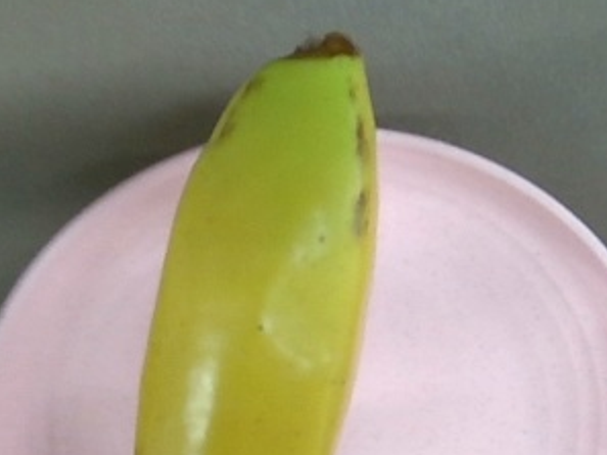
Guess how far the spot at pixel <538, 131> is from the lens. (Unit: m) 0.223m
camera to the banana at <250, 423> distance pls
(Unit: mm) 123mm
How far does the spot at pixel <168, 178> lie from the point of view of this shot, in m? 0.200m
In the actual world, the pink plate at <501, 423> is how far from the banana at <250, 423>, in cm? 13.3cm
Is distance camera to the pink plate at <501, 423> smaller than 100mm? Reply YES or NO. NO
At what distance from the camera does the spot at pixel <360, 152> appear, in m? 0.131m
